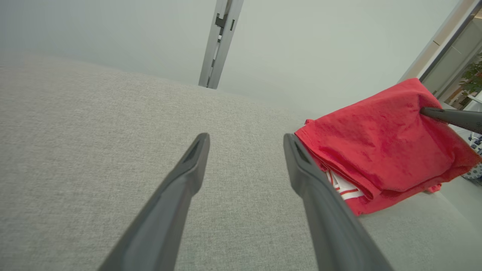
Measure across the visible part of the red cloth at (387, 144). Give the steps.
Actual size ≈ 15.9 cm
Opposite edges: (368, 98), (409, 196)
Size in the image = √((409 - 368)² + (196 - 98)²) = 106 px
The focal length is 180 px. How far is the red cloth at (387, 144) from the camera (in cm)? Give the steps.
Distance = focal length · actual size / size in the image = 180 · 15.9 / 106 = 27.0 cm
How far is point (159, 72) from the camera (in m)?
0.650
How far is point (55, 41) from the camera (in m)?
0.515
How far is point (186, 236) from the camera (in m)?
0.162
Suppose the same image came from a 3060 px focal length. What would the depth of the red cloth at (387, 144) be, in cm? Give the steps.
Distance = focal length · actual size / size in the image = 3060 · 15.9 / 106 = 459.0 cm
